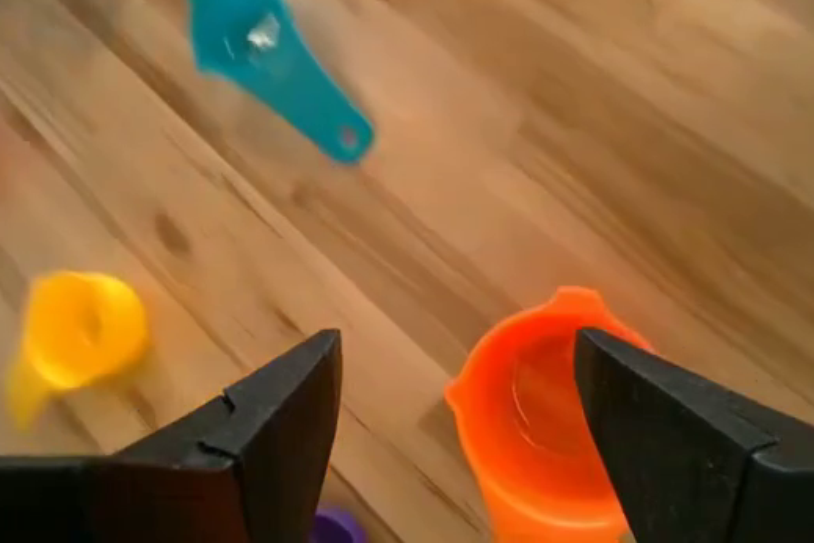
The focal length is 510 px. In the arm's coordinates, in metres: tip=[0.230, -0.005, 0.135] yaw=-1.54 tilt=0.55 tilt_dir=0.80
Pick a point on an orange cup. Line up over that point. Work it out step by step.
Orange cup: at (549, 416)
Spot straight below the gripper: (541, 315)
Offset right in the image ≈ -0.005 m
Offset up in the image ≈ -0.054 m
Image right, in the arm's axes = (cos(yaw), sin(yaw)) = (cos(-1.54), sin(-1.54)) = (0.031, -1.000)
Image up, in the arm's axes = (-sin(yaw), cos(yaw)) = (1.000, 0.031)
Move = offset right · image right + offset up · image up = -0.005 · (0.031, -1.000) + (-0.054) · (1.000, 0.031) = (-0.054, 0.003) m
Target = tip + move = (0.230, -0.005) + (-0.054, 0.003) = (0.176, -0.002) m
Length of the move = √((-0.054)² + 0.003²) = 0.054 m
Already lined up (within 0.02 m)? 0.054 ≥ 0.02, so no
